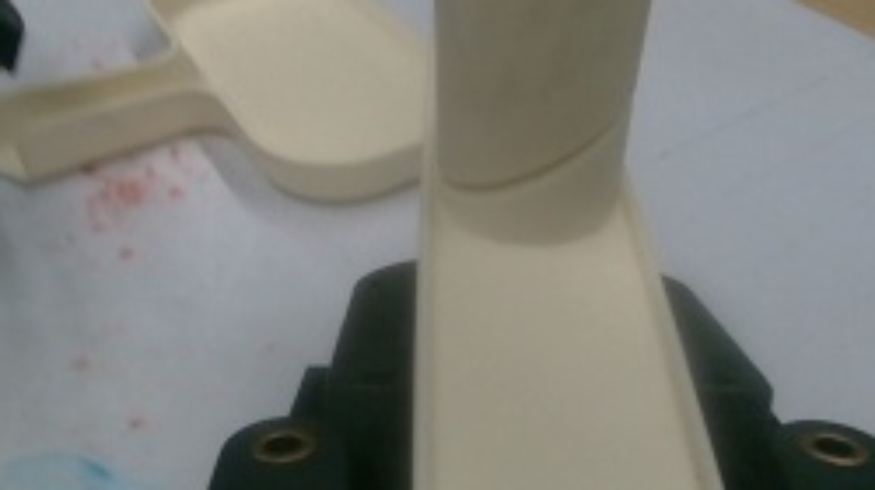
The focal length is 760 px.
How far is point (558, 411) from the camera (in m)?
0.080
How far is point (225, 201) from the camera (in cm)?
26.5
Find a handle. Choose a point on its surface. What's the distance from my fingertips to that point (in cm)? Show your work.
Where the fingertips would meet: pixel (513, 348), depth ≈ 11.2 cm
Handle: pixel (40, 131), depth ≈ 25.9 cm
Forward = object depth - fingertip depth = 25.9 - 11.2 = 14.7 cm
Right of the fingertips ≈ -15.0 cm
Down from the fingertips ≈ -6.6 cm
Total distance = √(forward² + right² + down²) = √(14.7² + (-15.0)² + (-6.6)²) = 22.0 cm
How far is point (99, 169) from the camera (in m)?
0.275
